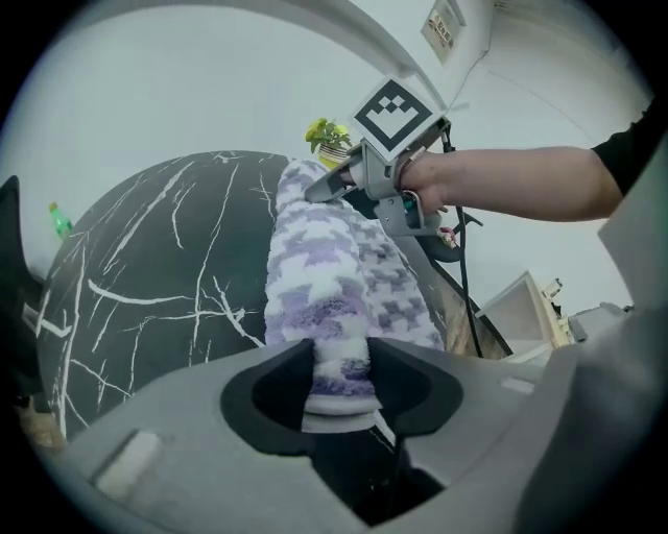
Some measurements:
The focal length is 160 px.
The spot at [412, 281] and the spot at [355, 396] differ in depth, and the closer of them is the spot at [355, 396].
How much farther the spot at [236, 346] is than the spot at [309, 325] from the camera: 2.1 cm.
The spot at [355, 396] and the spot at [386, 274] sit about 17.8 cm from each other.
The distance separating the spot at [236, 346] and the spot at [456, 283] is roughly 204.5 cm.
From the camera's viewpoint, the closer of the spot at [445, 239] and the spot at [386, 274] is the spot at [386, 274].
